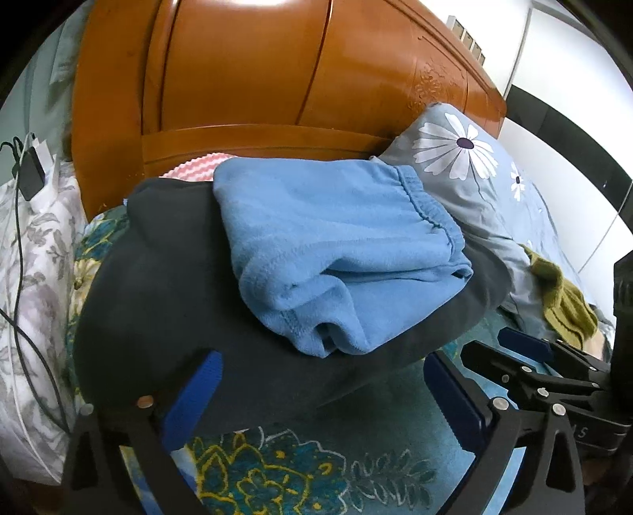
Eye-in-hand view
folded dark garment (x, y): (158, 297)
the wooden headboard located at (277, 79) depth estimate (cm): 31.1
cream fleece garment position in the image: Not in the image
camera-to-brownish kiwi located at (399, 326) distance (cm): Brownish kiwi not visible
